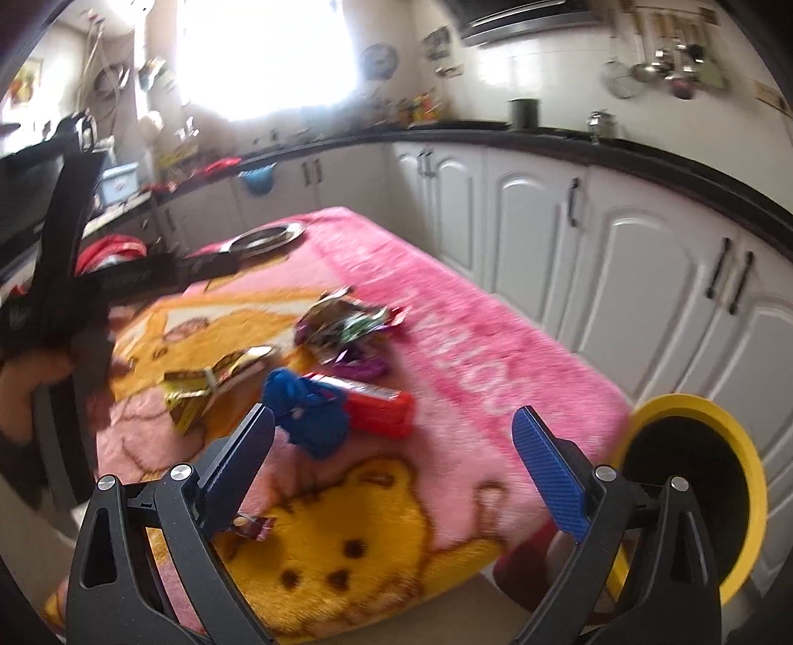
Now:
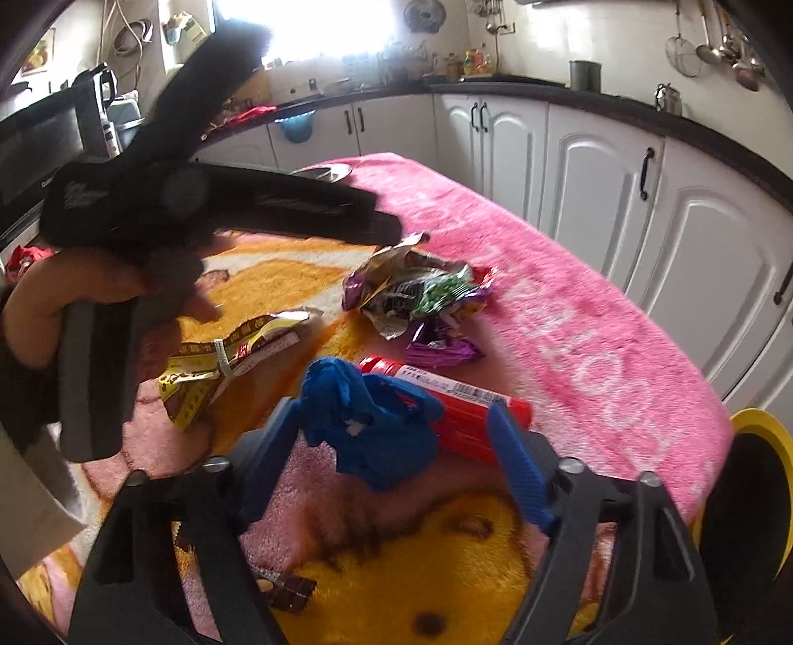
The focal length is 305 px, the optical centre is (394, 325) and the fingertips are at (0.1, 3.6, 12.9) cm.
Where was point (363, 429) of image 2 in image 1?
[303, 412]
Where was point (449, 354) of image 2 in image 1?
[364, 369]
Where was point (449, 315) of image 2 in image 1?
[364, 344]
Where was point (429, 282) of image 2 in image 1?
[350, 322]
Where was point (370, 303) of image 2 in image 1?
[313, 339]
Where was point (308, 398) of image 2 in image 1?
[268, 393]
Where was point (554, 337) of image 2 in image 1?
[449, 354]
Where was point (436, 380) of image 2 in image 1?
[352, 383]
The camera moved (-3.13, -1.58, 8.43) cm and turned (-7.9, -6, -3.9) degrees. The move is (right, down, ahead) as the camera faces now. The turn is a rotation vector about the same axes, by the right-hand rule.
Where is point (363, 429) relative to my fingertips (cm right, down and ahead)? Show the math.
In image 1: (303, 412)
Lens distortion: small
Corrected for the turn = (303, 412) rotated by (7.9, 6, 3.9) degrees = (335, 361)
Parallax in y = 361 - 429 = -68 px
Pixels from centre = 361 - 325 = 36 px
Depth = (focal length * move down - pixels from centre * move ahead) / parallax = (305 * (-1.58) - 36 * 8.43) / (-68) = (-481.9 - 303.48) / (-68) = -785.38 / (-68) = 11.5 cm
Right of the camera ~ -1.2 cm
Down from the camera ~ 4.1 cm
Offset = (right, down, depth) - fingertips = (-1.2, 4.1, 11.5) - (0.1, 3.6, 12.9) = (-1.3, 0.5, -1.4) cm
Between the fingers? yes
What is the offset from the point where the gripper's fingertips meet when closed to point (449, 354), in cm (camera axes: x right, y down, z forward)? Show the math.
In image 1: (364, 369)
Lens distortion: small
Corrected for the turn = (364, 369) rotated by (7.9, 6, 3.9) degrees = (395, 325)
Parallax in x = 395 - 449 = -54 px
Pixels from centre = 395 - 394 = 1 px
Depth = (focal length * move right - pixels from centre * move ahead) / parallax = (305 * (-3.13) - 1 * 8.43) / (-54) = (-954.65 - 8.43) / (-54) = -963.08 / (-54) = 17.8 cm
Right of the camera = (x - centre x) * depth / focal length = (449 - 394) * 17.8 / 305 = 3.2 cm
Down from the camera = (y - centre y) * depth / focal length = (354 - 325) * 17.8 / 305 = 1.7 cm
Offset = (right, down, depth) - fingertips = (3.2, 1.7, 17.8) - (0.1, 3.6, 12.9) = (3.1, -1.9, 4.9) cm
Between the fingers? no
